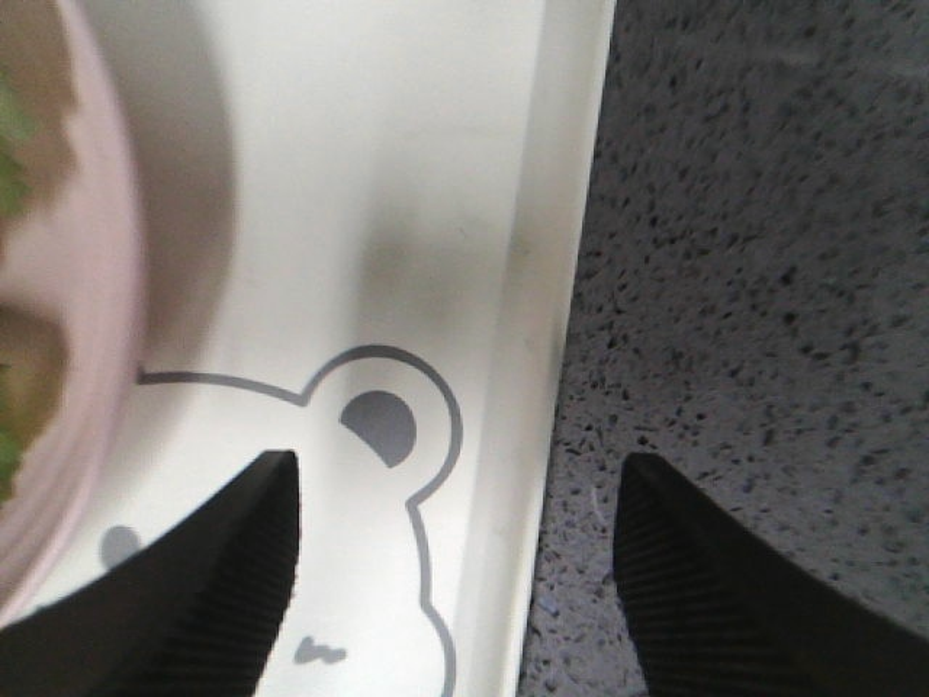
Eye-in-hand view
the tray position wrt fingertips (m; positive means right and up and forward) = [-0.021, +0.046, +0.056]
